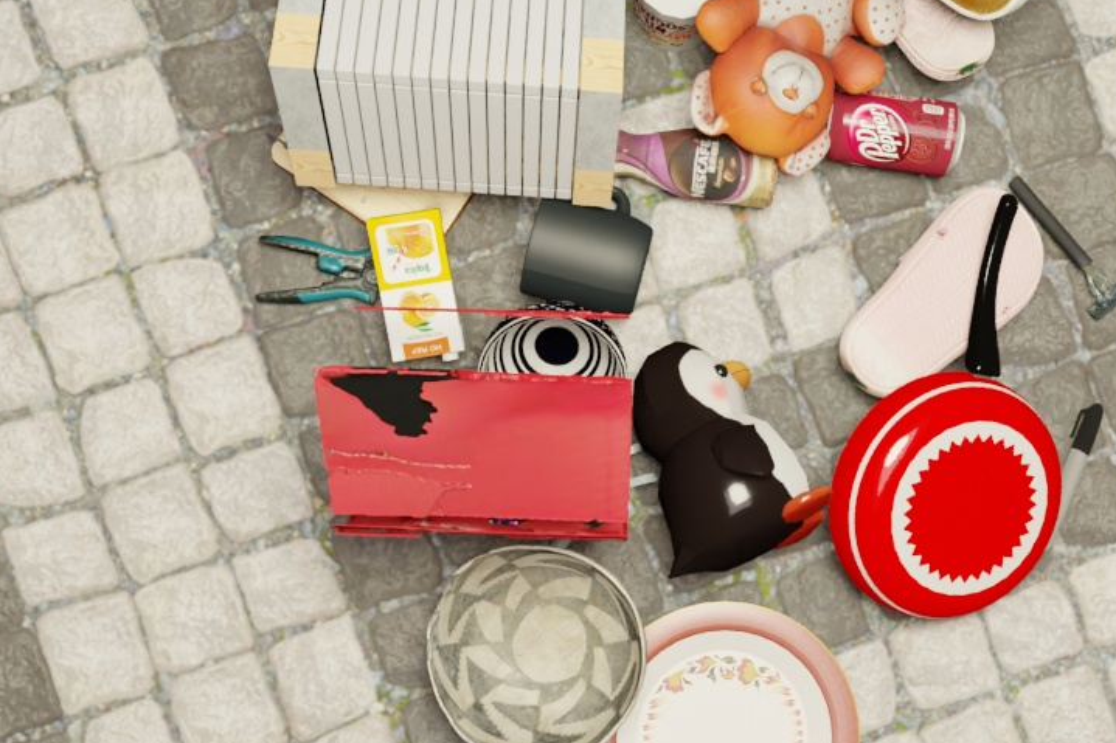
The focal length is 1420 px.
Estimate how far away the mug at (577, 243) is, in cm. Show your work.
Edges: (525, 250), (649, 250)
Real size parallel to the image plane ≈ 10.3 cm
Size in the image = 649 − 525 = 124 px
Distance = focal length × real size ÷ size in the image = 1420 × 10.3 ÷ 124 = 118.0 cm
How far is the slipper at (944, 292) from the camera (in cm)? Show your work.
Edges: (1027, 212), (863, 388)
Real size parallel to the image plane ≈ 20.5 cm
Size in the image = √((1027 − 863)² + (388 − 212)²) = 241 px
Distance = focal length × real size ÷ size in the image = 1420 × 20.5 ÷ 241 = 120.8 cm
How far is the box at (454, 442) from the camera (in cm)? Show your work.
Edges: (322, 450), (631, 456)
Real size parallel to the image plane ≈ 22.1 cm
Size in the image = √((631 − 322)² + (456 − 450)²) = 309 px
Distance = focal length × real size ÷ size in the image = 1420 × 22.1 ÷ 309 = 101.6 cm
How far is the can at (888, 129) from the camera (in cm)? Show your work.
Edges: (829, 124), (962, 143)
Real size parallel to the image plane ≈ 11.4 cm
Size in the image = √((962 − 829)² + (143 − 124)²) = 134 px
Distance = focal length × real size ÷ size in the image = 1420 × 11.4 ÷ 134 = 120.8 cm
